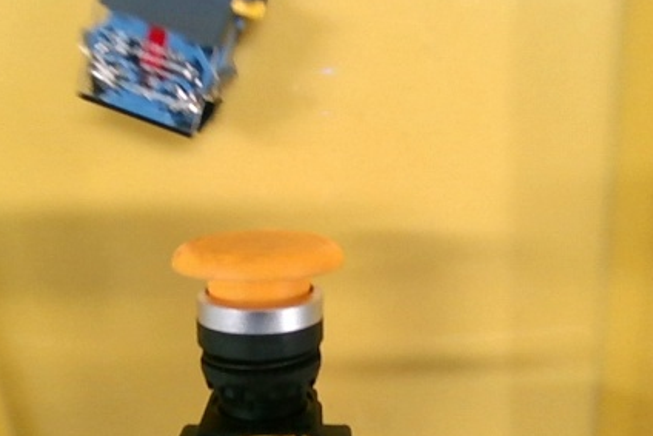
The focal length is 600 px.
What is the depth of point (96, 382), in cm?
22.0
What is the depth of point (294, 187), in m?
0.192
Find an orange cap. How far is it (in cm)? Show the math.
Position in the image: (251, 267)
Edge pixels: (174, 268), (334, 268)
Size in the image = 334 - 174 = 160 px
Real size ≈ 3.7 cm
Depth = focal length × real size / size in the image = 600 × 3.7 / 160 = 13.9 cm
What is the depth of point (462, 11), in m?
0.173
